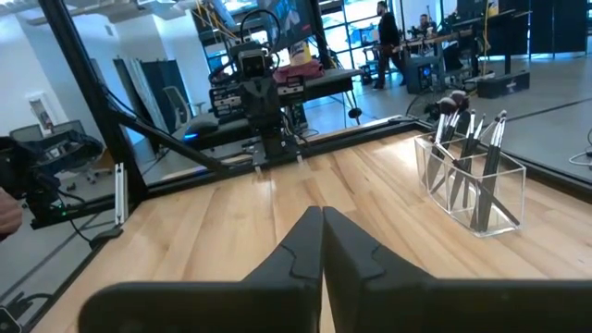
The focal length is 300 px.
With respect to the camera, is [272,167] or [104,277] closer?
[104,277]

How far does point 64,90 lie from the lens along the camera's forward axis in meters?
4.224

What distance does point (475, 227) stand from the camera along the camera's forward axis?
0.357 m

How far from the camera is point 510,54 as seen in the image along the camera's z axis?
4.067 meters

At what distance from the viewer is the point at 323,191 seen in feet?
1.852

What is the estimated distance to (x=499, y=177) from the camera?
34.0 centimetres

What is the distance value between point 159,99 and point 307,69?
4.127 m

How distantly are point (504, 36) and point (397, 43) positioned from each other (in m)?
1.392

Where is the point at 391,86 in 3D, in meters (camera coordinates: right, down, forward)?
(1.589, -1.308, 4.830)

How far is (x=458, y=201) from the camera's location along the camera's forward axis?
1.257 feet

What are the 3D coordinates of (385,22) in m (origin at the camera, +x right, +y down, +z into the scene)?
(1.348, -2.121, 4.369)

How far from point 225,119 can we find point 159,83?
13.410ft

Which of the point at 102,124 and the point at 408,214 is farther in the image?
the point at 102,124

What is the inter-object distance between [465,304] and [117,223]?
0.742 m

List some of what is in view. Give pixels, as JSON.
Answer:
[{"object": "clear organiser", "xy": [500, 200]}]

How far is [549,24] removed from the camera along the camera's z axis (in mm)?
4018

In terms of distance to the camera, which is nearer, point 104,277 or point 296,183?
point 104,277

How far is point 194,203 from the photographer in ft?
2.168
